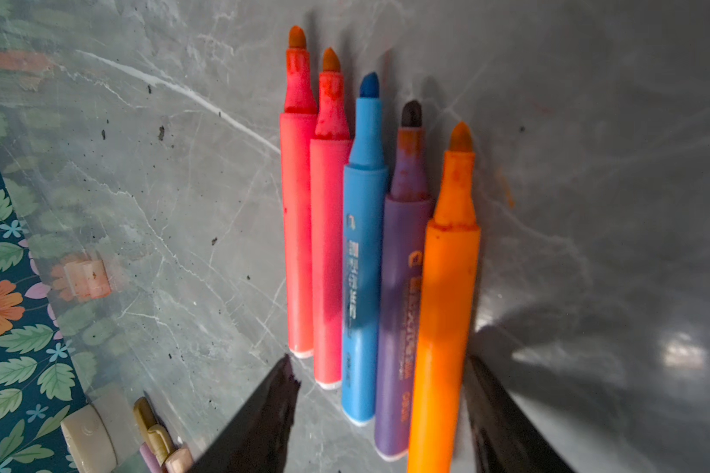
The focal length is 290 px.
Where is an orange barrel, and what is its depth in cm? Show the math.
Position in the image: (445, 314)
Endpoints: (421, 296), (472, 301)
Size in the image = √((472 − 421)² + (301 − 296)²) = 51 px
True size ≈ 1.5 cm
Distance from the camera = focal length × true size / size in the image = 290 × 1.5 / 51 = 8.5 cm
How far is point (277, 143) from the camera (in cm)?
12.7
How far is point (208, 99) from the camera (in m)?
0.15
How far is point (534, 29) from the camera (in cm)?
7.1
